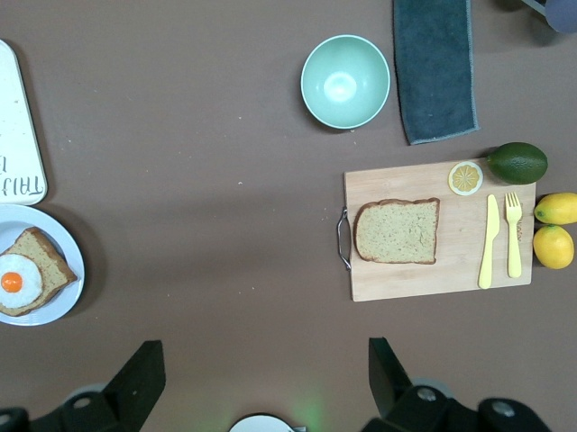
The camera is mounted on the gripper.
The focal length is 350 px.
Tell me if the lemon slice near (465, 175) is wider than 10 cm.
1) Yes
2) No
2)
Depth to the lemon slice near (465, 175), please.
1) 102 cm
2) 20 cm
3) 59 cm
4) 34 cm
3)
